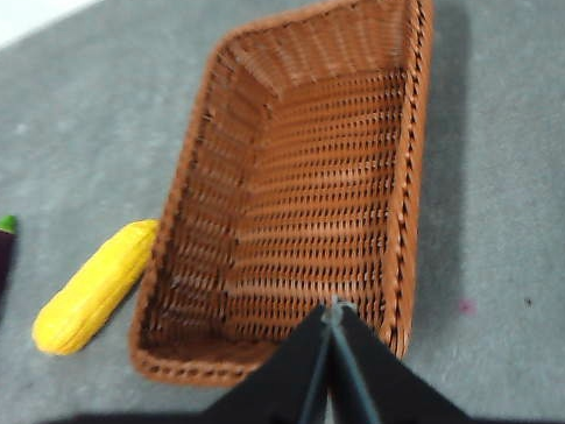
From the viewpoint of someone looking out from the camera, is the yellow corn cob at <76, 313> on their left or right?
left
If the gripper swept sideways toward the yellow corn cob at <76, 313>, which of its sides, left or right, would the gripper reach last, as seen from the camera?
left
